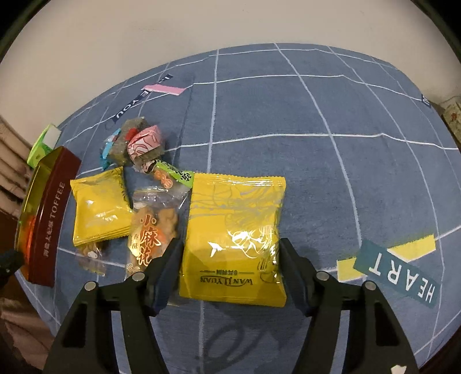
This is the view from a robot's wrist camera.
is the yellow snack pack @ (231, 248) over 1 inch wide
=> Yes
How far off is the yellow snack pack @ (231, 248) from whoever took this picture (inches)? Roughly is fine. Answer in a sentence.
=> Its depth is about 4 inches.
